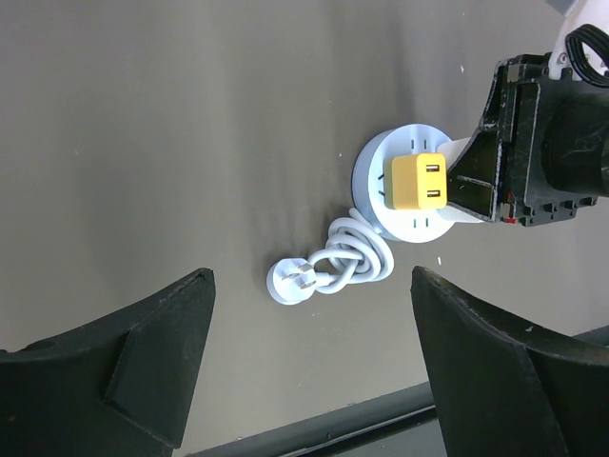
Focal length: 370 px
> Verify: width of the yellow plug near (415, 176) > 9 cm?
nope
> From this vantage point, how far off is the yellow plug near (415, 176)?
roughly 264 mm
